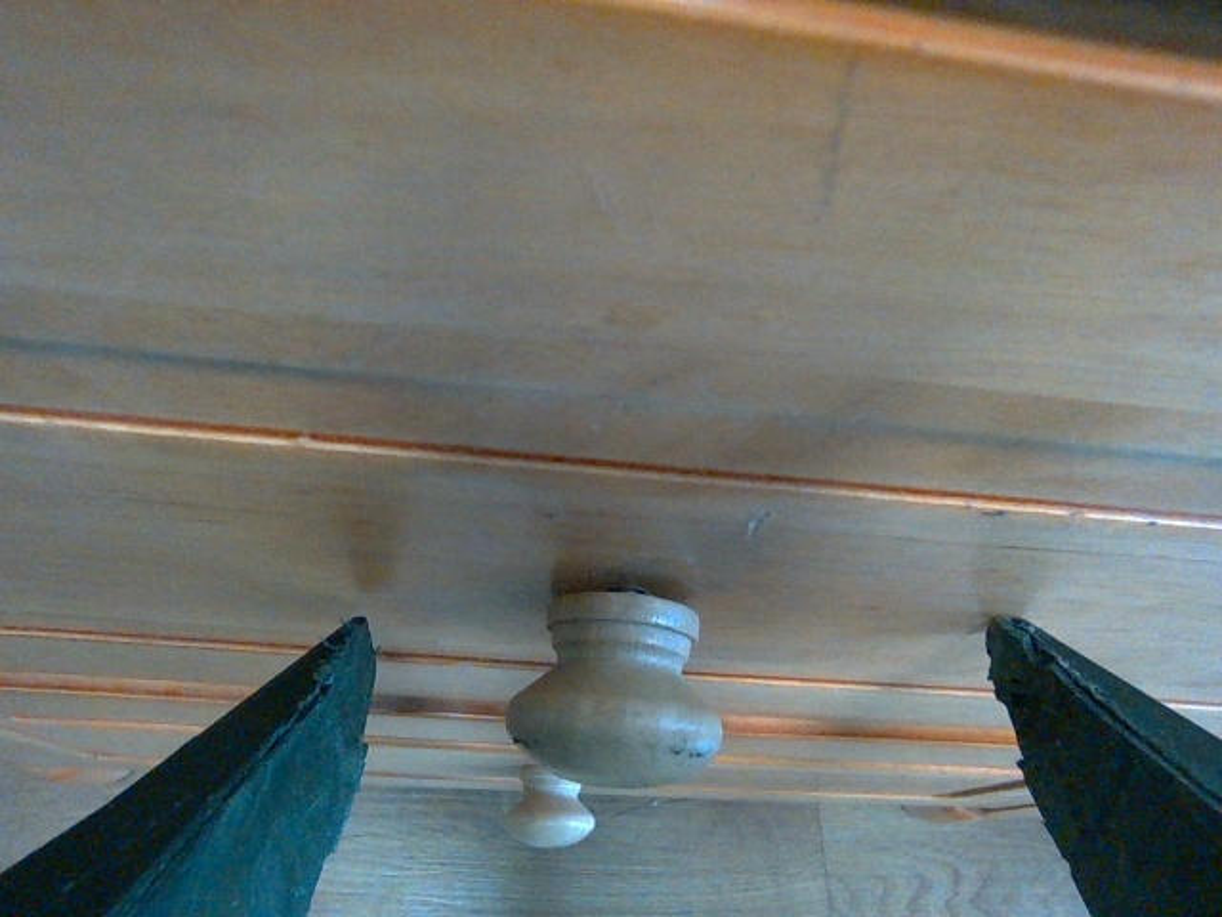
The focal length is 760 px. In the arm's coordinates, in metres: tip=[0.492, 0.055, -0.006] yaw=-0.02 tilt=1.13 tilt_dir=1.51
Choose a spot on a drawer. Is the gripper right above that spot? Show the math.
Drawer: pixel (571, 514)
Spot straight below the gripper: (671, 638)
Gap right in the image ~ -0.015 m
Gap up in the image ~ 0.000 m
Image right, in the arm's axes = (cos(yaw), sin(yaw)) = (cos(-0.02), sin(-0.02)) = (1.000, -0.020)
Image up, in the arm's axes = (-sin(yaw), cos(yaw)) = (0.020, 1.000)
Move = gap right * image right + gap up * image up = -0.015 * (1.000, -0.020) + 0.000 * (0.020, 1.000) = (-0.015, 0.000) m
New position = tip + move = (0.492, 0.055) + (-0.015, 0.000) = (0.477, 0.055) m
Length of the move = sqrt((-0.015)**2 + 0.000**2) = 0.015 m
Lined up (within 0.02 m)? 0.015 < 0.02, so yes
